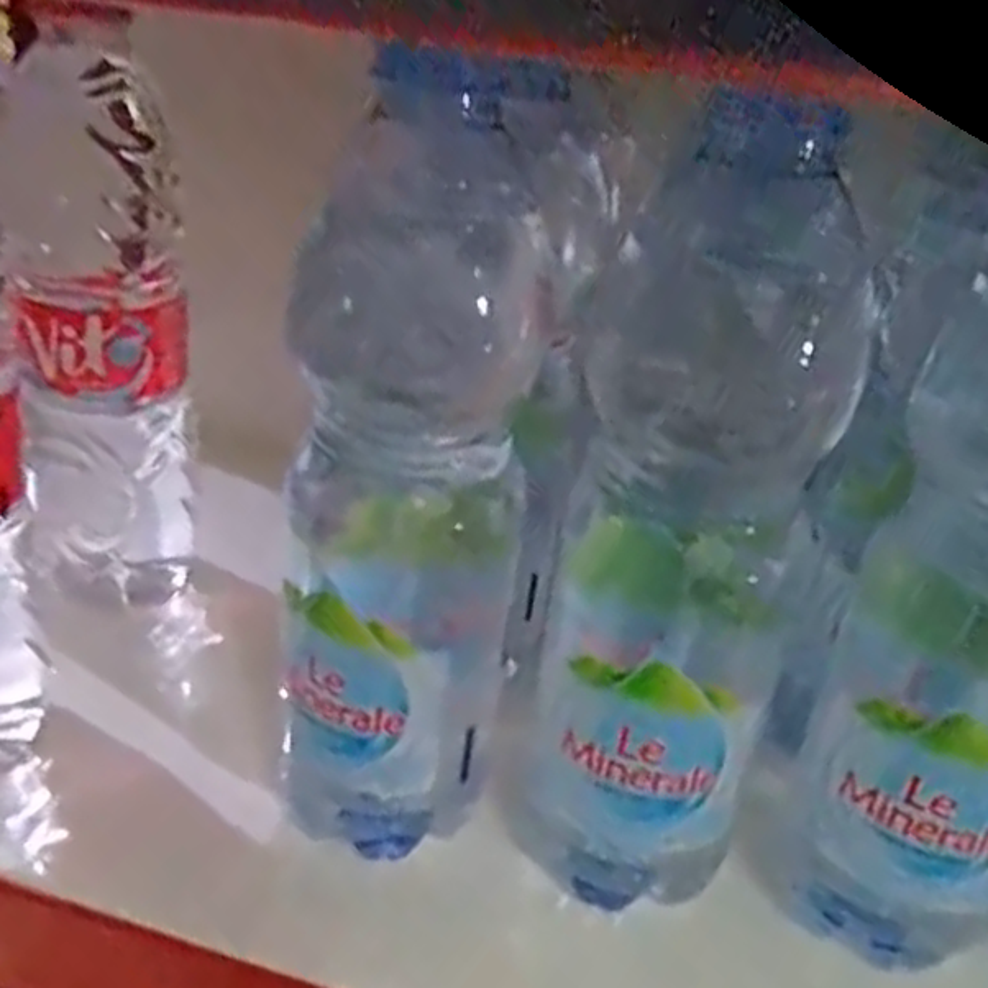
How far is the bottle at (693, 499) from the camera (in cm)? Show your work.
Endpoints: (776, 98), (625, 906)
Physical size ≈ 22.0 cm
Apparent size = √((776 - 625)² + (906 - 98)²) = 822 px
Focal length ≈ 1030 px
Depth = focal length · physical size / apparent size = 1030 · 22.0 / 822 = 27.6 cm
